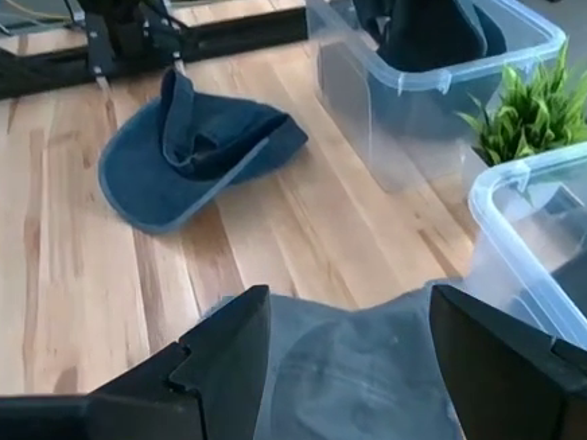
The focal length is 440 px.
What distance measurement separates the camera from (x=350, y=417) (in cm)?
26.9

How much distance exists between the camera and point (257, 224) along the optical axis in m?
0.446

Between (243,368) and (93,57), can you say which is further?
(93,57)

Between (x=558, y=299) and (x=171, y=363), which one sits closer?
(x=171, y=363)

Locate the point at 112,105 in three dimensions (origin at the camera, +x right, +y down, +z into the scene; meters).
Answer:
(-0.240, -0.152, 0.592)

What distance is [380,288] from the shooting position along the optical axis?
0.389m

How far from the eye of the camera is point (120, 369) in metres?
0.352

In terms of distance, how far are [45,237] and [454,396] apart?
1.497ft

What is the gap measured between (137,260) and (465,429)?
1.258 feet

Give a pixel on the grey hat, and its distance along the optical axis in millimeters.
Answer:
[342, 374], 280 millimeters

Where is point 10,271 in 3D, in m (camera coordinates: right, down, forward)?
(-0.267, 0.048, 0.422)

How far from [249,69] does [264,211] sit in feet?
0.933

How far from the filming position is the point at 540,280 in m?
0.216

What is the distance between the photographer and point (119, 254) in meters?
0.429

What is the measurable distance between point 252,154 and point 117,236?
158 millimetres

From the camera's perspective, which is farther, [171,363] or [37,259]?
[37,259]

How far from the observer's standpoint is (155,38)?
631mm

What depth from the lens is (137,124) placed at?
479 mm
